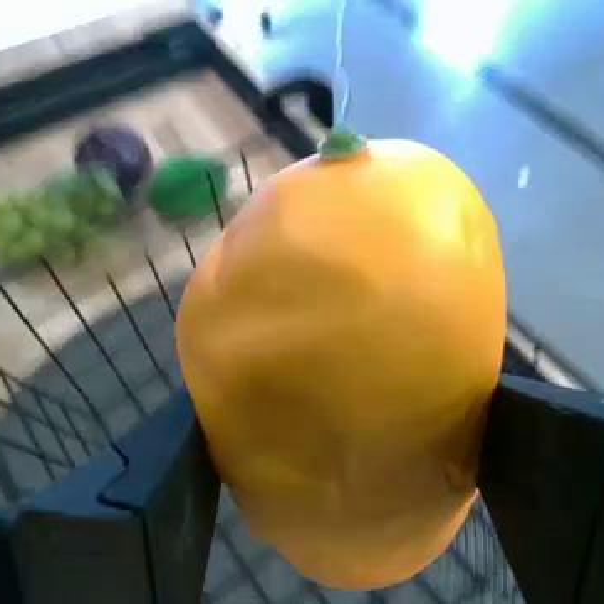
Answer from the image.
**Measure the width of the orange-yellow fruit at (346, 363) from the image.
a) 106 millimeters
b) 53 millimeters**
b)

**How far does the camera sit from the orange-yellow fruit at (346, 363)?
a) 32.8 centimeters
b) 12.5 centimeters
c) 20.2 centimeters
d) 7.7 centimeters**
d)

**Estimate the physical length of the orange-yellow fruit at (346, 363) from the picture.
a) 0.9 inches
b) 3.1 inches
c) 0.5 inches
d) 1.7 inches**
b)

